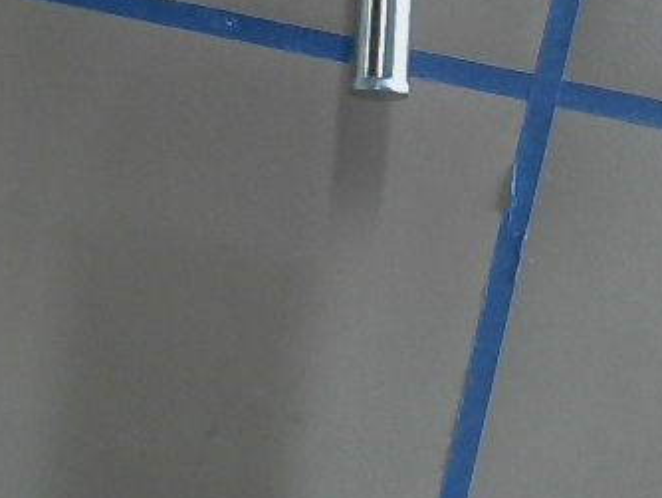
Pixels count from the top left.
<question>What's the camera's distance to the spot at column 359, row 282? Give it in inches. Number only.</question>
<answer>13</answer>
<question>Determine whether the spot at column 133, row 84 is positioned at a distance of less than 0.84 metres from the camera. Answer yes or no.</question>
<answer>Yes</answer>
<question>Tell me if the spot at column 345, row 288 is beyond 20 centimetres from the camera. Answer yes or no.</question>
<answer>Yes</answer>
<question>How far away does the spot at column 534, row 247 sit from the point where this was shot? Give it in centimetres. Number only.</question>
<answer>34</answer>
